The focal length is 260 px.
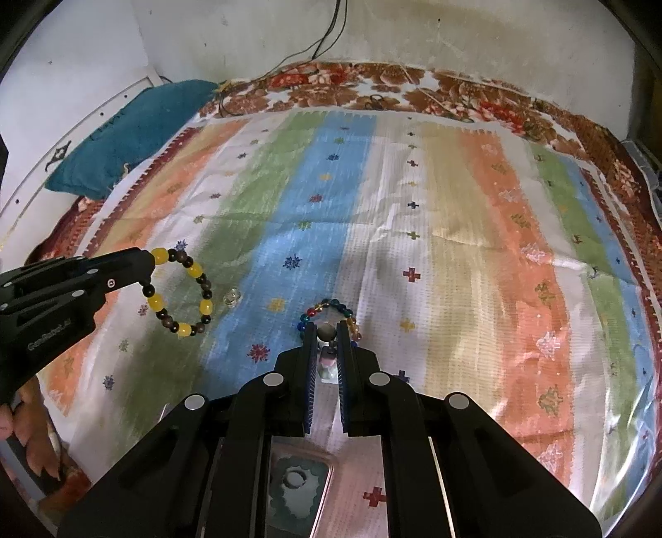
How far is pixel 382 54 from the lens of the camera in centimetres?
59.8

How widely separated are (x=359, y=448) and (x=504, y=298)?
0.22 m

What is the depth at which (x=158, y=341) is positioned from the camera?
0.25m

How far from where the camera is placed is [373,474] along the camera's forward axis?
0.531 ft

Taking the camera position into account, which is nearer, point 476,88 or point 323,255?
point 323,255

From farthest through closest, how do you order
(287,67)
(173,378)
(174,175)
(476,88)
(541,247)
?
(287,67), (476,88), (174,175), (541,247), (173,378)

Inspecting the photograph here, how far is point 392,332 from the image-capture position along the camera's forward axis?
241 millimetres

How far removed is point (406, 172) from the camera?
38.1 centimetres

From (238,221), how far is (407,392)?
13.74 inches

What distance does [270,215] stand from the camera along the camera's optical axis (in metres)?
0.36

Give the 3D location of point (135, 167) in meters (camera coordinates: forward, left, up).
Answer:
(0.526, 0.559, 0.296)

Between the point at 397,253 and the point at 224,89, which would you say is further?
the point at 224,89

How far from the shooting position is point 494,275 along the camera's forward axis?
0.26 m

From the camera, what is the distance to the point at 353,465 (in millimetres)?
171

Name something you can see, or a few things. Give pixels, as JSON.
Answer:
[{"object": "yellow-and-black bead bracelet", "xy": [179, 290]}]

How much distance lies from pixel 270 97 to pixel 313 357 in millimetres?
823

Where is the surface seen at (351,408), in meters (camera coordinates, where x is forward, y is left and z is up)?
(0.069, -0.006, -0.042)

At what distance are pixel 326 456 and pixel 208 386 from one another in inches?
5.35
